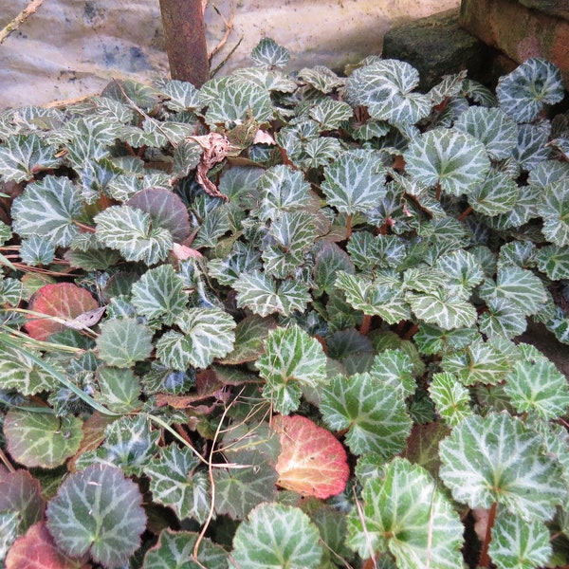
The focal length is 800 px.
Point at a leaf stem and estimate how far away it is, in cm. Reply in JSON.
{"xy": [487, 537], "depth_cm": 52.1}
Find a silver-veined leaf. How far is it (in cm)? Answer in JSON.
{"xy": [502, 468], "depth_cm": 50.6}
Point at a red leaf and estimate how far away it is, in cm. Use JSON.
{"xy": [39, 552], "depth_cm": 49.7}
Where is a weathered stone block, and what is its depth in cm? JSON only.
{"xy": [436, 47], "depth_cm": 91.4}
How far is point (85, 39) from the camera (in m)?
0.957
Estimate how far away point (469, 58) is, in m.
0.925
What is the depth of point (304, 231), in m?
0.648
